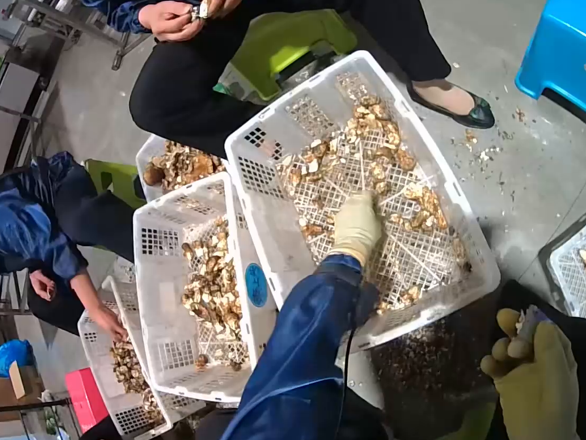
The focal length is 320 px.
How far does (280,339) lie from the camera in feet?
1.153

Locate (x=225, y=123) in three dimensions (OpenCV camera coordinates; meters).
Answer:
(-0.151, -0.215, 0.693)

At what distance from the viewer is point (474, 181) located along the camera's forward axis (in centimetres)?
71.6

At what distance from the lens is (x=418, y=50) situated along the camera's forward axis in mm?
520

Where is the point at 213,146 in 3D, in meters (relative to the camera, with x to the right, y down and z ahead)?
(-0.169, -0.154, 0.659)

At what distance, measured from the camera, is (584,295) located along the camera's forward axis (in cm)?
53.0

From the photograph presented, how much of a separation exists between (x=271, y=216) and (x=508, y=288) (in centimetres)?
56.2

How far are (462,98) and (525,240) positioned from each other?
383 mm

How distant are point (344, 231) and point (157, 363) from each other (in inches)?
23.67

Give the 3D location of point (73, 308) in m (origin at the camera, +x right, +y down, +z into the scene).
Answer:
(-0.815, 0.330, 0.967)

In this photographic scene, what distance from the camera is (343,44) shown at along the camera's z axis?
93.4 cm

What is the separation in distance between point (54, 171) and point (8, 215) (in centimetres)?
23.6

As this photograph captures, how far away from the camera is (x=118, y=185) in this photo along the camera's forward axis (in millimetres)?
1215

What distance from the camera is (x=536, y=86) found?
613 millimetres

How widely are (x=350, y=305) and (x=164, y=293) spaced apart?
58.1 centimetres

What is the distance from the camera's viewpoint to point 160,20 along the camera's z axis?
1.525ft

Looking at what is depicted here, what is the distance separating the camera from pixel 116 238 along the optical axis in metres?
0.776
